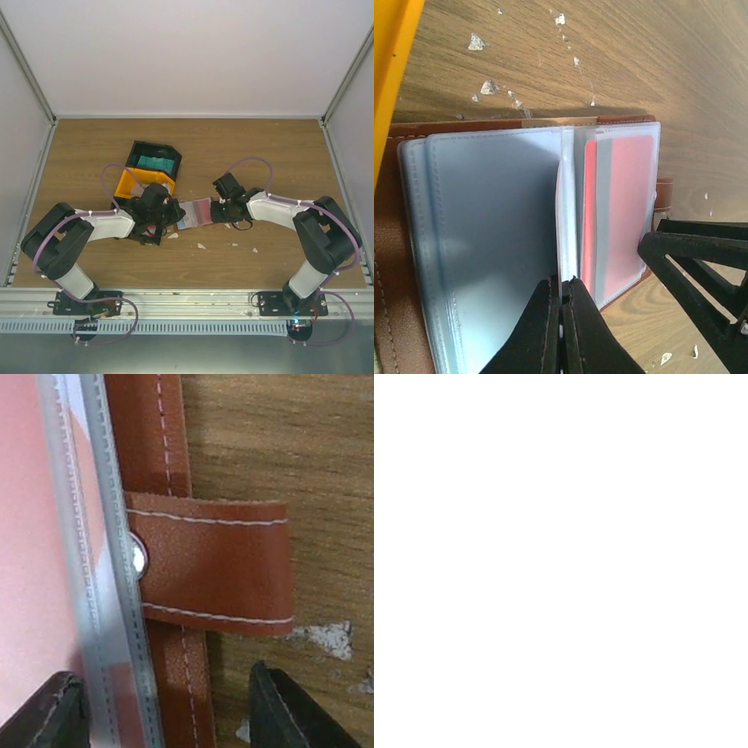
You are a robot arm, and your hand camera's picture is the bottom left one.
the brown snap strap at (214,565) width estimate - 2.3 cm
